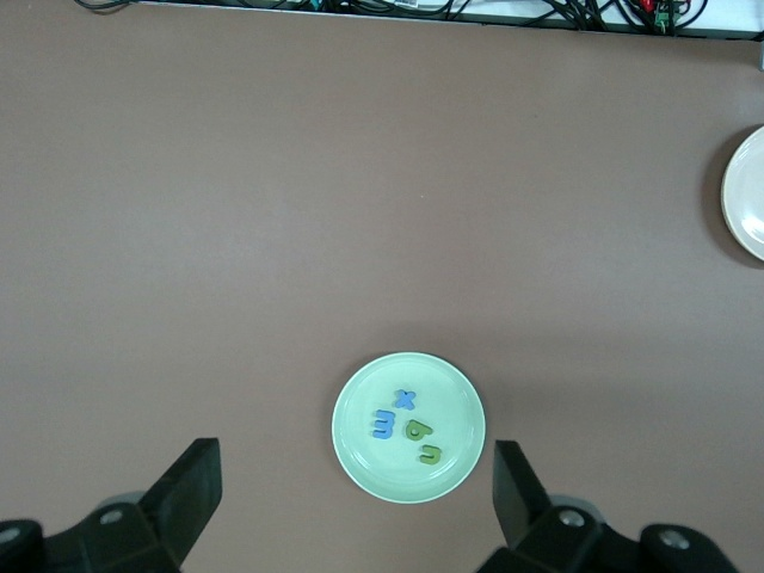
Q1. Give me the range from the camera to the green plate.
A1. 625 millimetres

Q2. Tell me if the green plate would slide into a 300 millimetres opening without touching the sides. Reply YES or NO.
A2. YES

